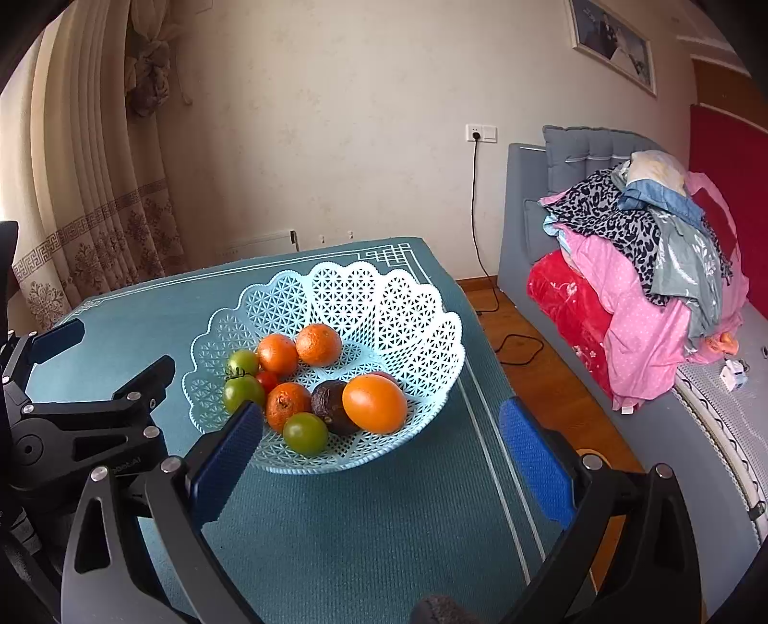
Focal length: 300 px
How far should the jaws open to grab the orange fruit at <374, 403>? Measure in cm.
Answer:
Around 4.3 centimetres across.
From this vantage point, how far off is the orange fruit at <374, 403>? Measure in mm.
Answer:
About 178 millimetres from the camera.
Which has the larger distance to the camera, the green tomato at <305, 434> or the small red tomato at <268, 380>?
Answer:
I think the small red tomato.
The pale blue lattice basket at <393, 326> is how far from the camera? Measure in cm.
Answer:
Roughly 28.1 centimetres from the viewpoint.
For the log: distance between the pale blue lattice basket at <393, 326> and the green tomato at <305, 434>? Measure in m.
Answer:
The distance is about 0.141 metres.
